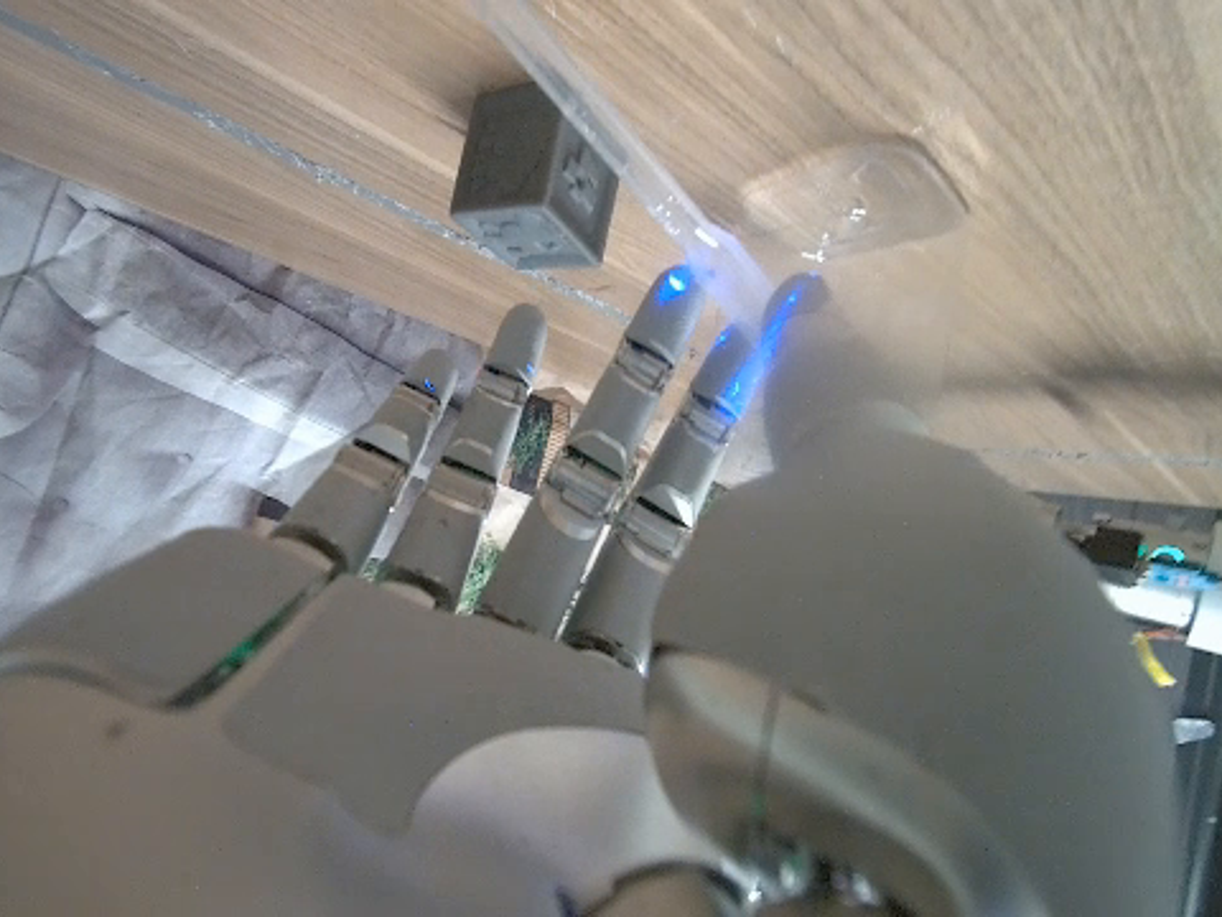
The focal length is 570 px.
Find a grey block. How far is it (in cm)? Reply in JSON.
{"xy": [533, 192], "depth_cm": 23.5}
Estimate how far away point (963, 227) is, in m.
0.27
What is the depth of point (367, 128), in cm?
30.9
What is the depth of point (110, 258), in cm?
52.4
